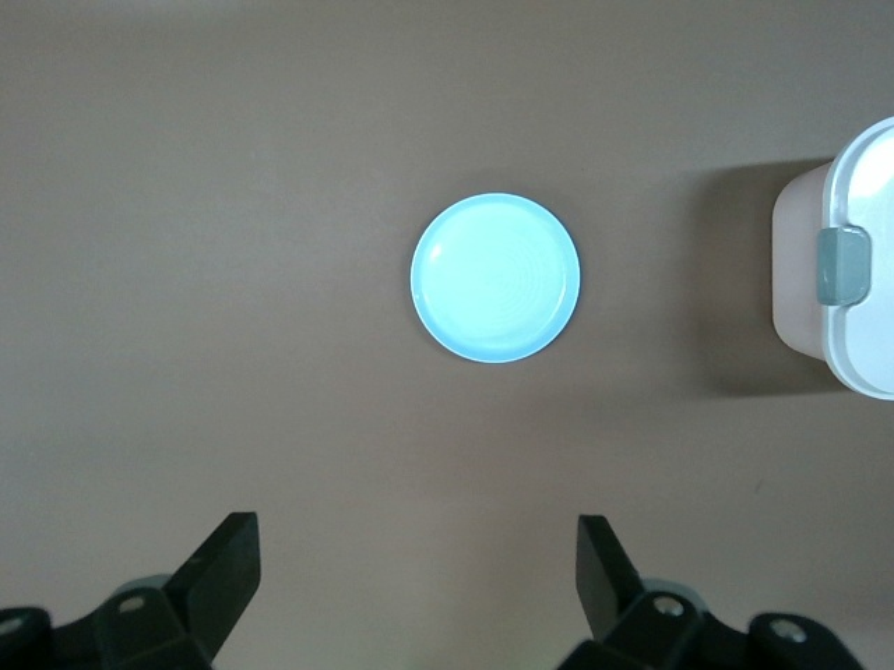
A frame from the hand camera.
1. Does the empty light blue plate at pixel column 497, row 278 have a width larger than 0.3 m?
no
2. Report the point-to-point distance between the empty light blue plate at pixel column 497, row 278 and the white lidded box at pixel column 866, row 278. [m]
0.335
